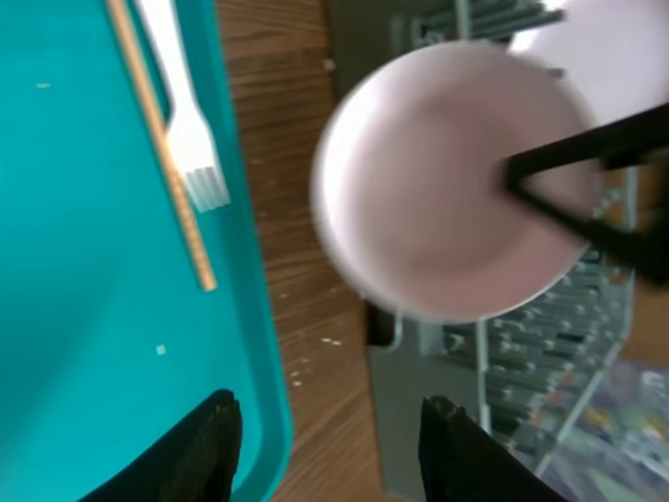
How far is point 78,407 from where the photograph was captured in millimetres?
221

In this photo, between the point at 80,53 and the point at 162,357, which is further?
the point at 162,357

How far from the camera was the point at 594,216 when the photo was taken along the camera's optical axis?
18.7 centimetres

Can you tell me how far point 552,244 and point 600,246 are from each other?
38 millimetres

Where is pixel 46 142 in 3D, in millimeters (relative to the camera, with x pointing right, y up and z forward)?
(-131, 49, 204)

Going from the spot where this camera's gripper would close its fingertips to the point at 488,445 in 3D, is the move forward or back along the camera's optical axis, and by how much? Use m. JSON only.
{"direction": "back", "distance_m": 0.026}

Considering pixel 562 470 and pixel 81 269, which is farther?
pixel 562 470

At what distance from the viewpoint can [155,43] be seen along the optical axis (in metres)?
0.23

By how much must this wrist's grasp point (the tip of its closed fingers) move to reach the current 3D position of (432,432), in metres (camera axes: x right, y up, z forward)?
(0.021, -0.001, -0.008)

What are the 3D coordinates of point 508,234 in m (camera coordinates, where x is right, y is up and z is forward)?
(0.086, 0.008, 0.225)

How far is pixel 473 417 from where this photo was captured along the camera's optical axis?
0.34 meters

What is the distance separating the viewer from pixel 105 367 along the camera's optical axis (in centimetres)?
22.9

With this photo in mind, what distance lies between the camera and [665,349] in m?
0.79

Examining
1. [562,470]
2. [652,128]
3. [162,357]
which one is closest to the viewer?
[652,128]

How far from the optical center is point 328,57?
0.34 m

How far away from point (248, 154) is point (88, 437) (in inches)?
7.19

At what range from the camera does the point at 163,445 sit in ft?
0.22

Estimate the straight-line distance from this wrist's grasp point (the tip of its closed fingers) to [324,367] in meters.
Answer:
0.27

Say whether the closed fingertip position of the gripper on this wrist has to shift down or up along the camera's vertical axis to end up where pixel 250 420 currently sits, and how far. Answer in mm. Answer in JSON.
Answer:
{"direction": "down", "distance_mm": 79}

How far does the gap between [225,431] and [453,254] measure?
0.17 m

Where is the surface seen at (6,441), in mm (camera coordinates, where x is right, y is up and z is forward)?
(-147, -85, 200)

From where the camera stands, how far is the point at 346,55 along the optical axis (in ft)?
1.09

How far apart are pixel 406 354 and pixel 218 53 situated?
0.847ft

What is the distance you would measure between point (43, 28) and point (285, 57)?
14.8 centimetres

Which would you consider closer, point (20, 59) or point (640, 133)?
point (640, 133)

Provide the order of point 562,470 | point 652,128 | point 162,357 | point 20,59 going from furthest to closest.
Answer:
point 562,470 > point 162,357 > point 20,59 > point 652,128

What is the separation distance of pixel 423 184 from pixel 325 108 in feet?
0.45
